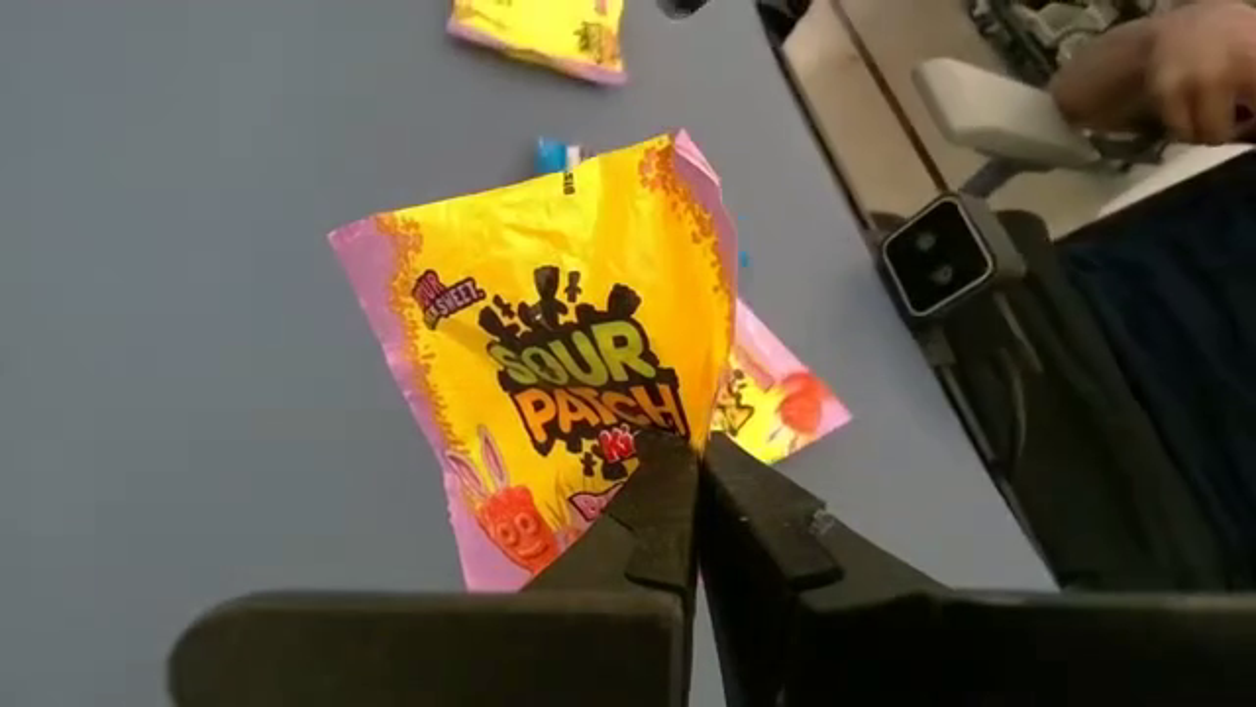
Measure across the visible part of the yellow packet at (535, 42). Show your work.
Actual size ≈ 6.7 cm
Edges: (473, 42), (619, 42)
Size in the image = 619 − 473 = 146 px
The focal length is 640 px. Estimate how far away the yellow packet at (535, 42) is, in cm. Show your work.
Distance = focal length × actual size / size in the image = 640 × 6.7 / 146 = 29.4 cm
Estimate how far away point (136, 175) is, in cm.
18.3
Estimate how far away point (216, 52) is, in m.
0.21
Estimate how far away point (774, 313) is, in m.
0.26
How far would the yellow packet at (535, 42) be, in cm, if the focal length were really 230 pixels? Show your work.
Distance = focal length × actual size / size in the image = 230 × 6.7 / 146 = 10.6 cm
